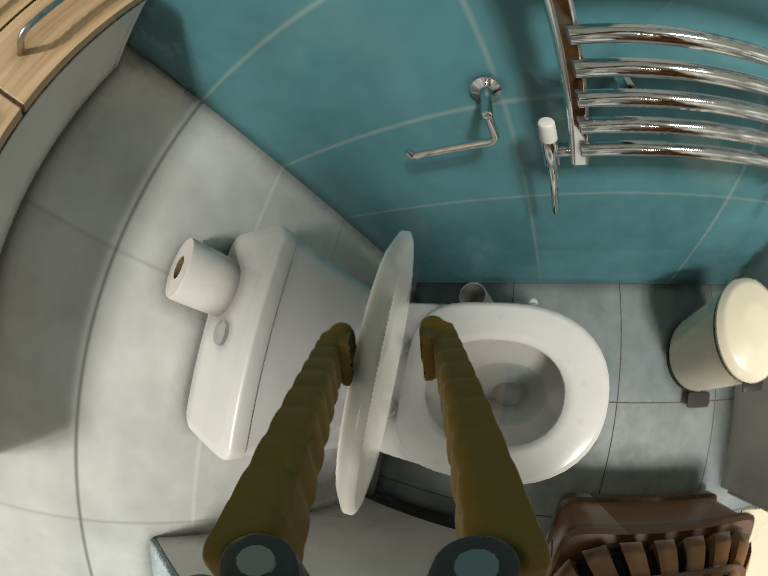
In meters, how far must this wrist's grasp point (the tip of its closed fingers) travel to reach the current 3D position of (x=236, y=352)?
0.269

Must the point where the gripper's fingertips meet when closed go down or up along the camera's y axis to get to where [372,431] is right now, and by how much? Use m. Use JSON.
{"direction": "down", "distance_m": 0.087}

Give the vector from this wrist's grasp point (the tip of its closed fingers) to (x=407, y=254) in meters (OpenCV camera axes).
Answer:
(0.021, -0.080, 0.070)

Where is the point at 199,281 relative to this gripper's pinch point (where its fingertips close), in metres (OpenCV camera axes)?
(-0.279, -0.056, 0.152)

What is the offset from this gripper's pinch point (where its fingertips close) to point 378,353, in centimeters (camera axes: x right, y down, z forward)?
(-0.7, -0.1, -3.2)

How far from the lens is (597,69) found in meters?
0.182

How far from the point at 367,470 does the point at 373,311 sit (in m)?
0.203

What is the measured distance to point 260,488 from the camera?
66 millimetres

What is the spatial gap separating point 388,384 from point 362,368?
199 millimetres

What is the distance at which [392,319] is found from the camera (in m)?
0.248

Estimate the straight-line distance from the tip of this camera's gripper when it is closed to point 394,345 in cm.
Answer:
12.1

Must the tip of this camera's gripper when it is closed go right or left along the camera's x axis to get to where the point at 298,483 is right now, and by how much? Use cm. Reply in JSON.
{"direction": "left", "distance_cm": 3.1}

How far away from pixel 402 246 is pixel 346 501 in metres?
0.224

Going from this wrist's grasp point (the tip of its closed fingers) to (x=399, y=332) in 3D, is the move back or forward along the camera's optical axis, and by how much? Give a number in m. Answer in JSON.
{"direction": "forward", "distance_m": 0.186}

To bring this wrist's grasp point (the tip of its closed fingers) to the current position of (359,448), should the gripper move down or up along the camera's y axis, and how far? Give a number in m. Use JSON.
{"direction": "down", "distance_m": 0.066}

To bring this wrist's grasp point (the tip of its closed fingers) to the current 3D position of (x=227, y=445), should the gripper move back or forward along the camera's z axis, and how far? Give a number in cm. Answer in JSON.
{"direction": "forward", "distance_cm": 10.3}

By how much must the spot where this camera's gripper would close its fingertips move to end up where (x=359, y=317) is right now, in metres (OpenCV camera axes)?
(-0.053, 0.014, 0.367)

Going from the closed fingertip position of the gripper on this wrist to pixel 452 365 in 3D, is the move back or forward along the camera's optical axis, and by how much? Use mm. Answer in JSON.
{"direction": "back", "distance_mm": 82}

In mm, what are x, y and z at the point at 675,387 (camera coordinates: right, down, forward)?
(926, 316, 566)

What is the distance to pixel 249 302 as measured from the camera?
40.5cm
